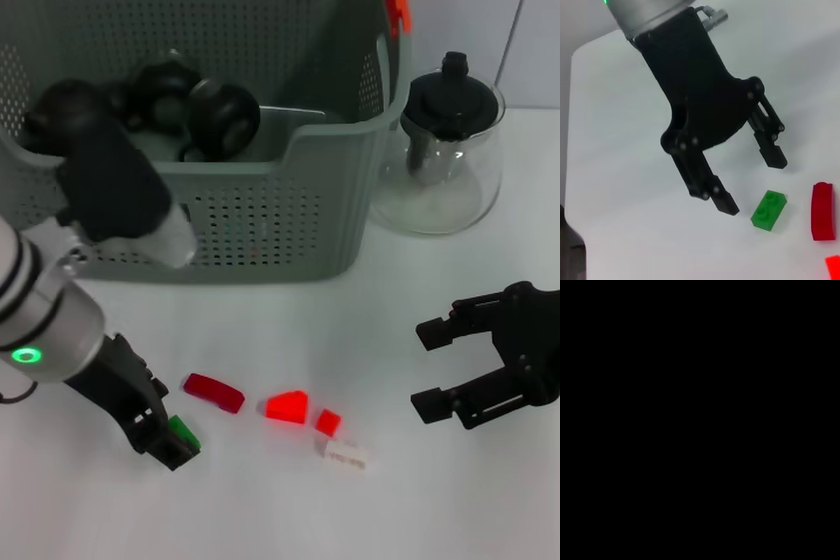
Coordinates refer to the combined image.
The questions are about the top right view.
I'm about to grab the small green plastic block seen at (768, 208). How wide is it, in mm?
roughly 18 millimeters
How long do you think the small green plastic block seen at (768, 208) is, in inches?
roughly 1.3 inches
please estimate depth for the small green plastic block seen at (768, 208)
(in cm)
roughly 38.1 centimeters
